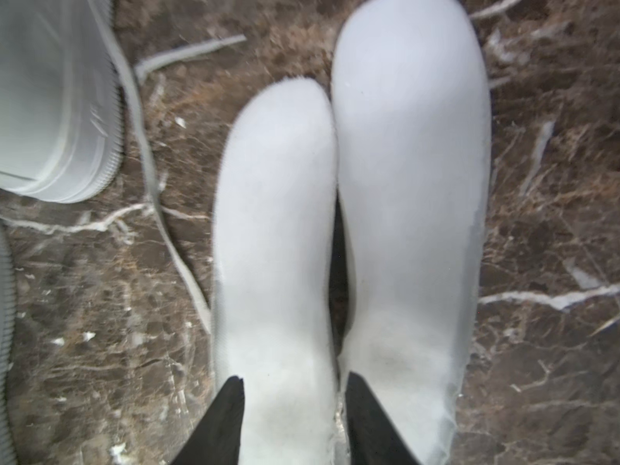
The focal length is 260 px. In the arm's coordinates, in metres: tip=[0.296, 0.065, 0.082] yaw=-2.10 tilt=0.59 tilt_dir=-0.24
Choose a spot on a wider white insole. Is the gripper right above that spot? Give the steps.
Wider white insole: at (409, 181)
Spot straight below the gripper: (309, 345)
Gap right in the image ≈ 0.052 m
Gap up in the image ≈ 0.083 m
Image right, in the arm's axes = (cos(yaw), sin(yaw)) = (cos(-2.10), sin(-2.10)) = (-0.505, -0.863)
Image up, in the arm's axes = (-sin(yaw), cos(yaw)) = (0.863, -0.505)
Move = gap right × image right + gap up × image up = 0.052 × (-0.505, -0.863) + 0.083 × (0.863, -0.505) = (0.045, -0.087) m
Goal = tip + move = (0.296, 0.065) + (0.045, -0.087) = (0.341, -0.022) m
Length of the move = √(0.045² + (-0.087)²) = 0.098 m
Lined up (within 0.02 m)? 0.098 ≥ 0.02, so no
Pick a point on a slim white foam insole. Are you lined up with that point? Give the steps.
Slim white foam insole: at (276, 210)
Spot straight below the gripper: (309, 345)
Gap right in the image ≈ -0.021 m
Gap up in the image ≈ 0.073 m
Image right, in the arm's axes = (cos(yaw), sin(yaw)) = (cos(-2.10), sin(-2.10)) = (-0.505, -0.863)
Image up, in the arm's axes = (-sin(yaw), cos(yaw)) = (0.863, -0.505)
Move = gap right × image right + gap up × image up = -0.021 × (-0.505, -0.863) + 0.073 × (0.863, -0.505) = (0.074, -0.019) m
Goal = tip + move = (0.296, 0.065) + (0.074, -0.019) = (0.370, 0.046) m
Length of the move = √(0.074² + (-0.019)²) = 0.076 m
Lined up (within 0.02 m)? 0.076 ≥ 0.02, so no
